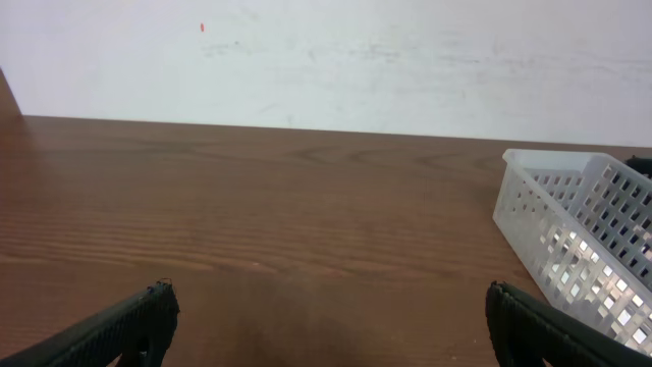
Query: The container at (598,253), left of the hand or right of it?
Result: right
Query: How far away along the pointing direction is the container at (598,253) from the gripper fingertips (centimetres)? Leave out the unit.
Result: 12.3
